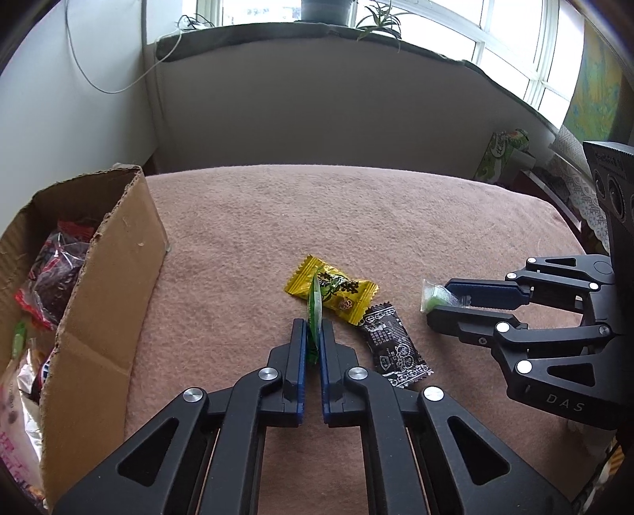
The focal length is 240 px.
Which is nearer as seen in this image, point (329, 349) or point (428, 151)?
point (329, 349)

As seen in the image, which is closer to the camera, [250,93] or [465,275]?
[465,275]

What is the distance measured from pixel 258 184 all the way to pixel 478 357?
0.719 ft

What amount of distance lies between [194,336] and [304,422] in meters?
0.073

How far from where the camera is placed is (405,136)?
63.2cm

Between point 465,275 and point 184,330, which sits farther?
point 465,275

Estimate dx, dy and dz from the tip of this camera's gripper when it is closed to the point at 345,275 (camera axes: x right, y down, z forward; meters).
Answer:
(0.021, -0.027, 0.022)

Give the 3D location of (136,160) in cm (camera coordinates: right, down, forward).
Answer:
(-42.8, -25.1, 44.0)

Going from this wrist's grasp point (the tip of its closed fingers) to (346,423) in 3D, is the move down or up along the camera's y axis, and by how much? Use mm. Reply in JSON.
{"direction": "down", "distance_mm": 18}

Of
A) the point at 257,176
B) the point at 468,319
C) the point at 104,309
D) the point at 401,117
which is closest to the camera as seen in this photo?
the point at 104,309

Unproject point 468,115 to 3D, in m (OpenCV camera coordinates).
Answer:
(0.516, -0.487, 0.568)

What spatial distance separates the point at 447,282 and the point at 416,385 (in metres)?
0.073

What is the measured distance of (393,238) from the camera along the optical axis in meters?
0.178

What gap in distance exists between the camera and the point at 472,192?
0.247 meters

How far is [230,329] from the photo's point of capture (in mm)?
123

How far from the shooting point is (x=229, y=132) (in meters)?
0.559

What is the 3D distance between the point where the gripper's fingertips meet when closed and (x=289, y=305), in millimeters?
18

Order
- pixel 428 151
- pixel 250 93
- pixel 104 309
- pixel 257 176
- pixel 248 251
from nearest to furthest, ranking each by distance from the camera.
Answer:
1. pixel 104 309
2. pixel 248 251
3. pixel 257 176
4. pixel 250 93
5. pixel 428 151

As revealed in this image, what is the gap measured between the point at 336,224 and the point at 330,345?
0.350 feet

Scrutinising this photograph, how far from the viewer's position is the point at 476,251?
7.12 inches

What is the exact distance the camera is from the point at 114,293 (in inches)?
3.39

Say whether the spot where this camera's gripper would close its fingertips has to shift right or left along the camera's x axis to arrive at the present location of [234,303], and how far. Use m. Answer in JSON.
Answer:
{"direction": "left", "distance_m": 0.044}

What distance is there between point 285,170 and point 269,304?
0.474 ft

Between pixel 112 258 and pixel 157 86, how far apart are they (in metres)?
0.630

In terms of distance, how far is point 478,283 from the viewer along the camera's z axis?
0.421ft

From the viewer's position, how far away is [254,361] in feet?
0.374

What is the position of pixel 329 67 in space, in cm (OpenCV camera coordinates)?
(4.1, -48.0, 45.7)
